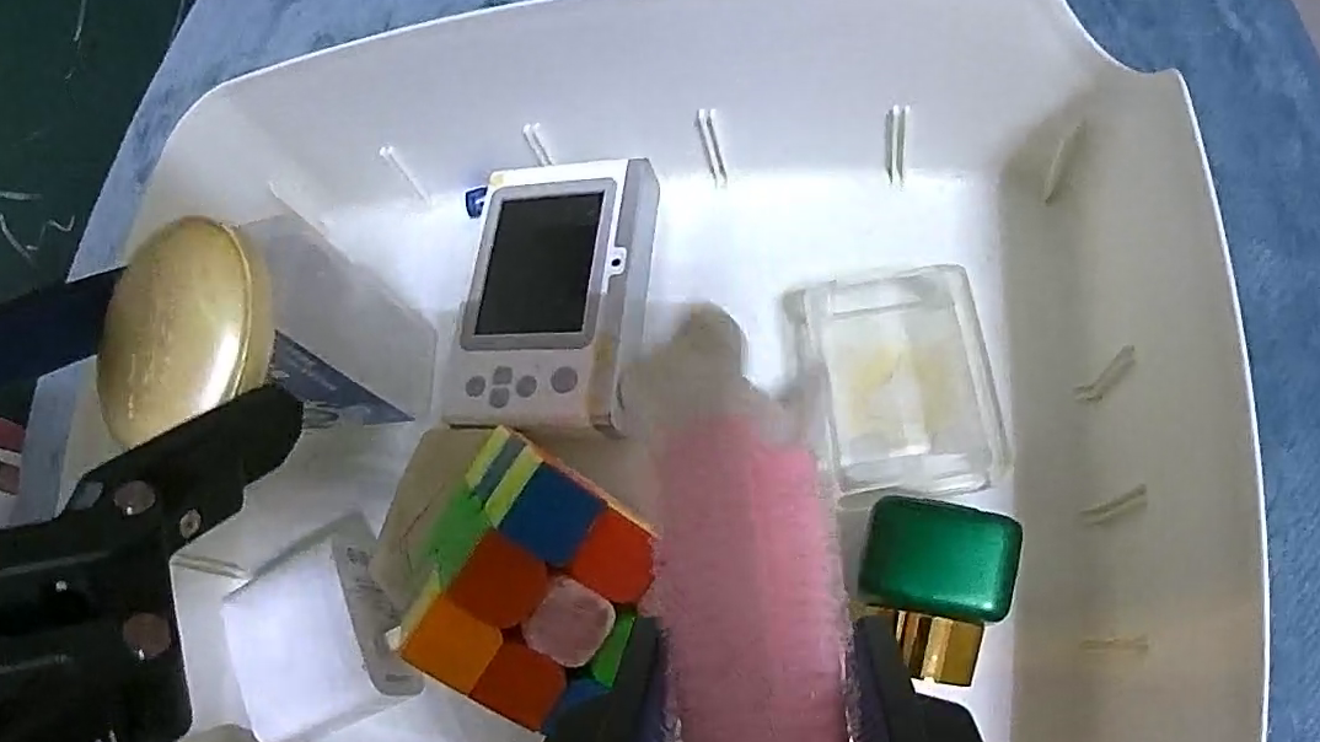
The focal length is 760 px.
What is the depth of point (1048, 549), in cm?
19.4
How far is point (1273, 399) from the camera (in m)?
0.197
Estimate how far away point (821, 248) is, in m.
0.226
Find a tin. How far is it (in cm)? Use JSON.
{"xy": [180, 339], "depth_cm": 11.0}
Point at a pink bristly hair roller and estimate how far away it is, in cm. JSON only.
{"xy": [751, 659], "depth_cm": 11.0}
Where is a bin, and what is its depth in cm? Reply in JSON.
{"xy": [628, 44], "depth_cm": 18.1}
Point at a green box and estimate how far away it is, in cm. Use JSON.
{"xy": [942, 560], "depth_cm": 16.3}
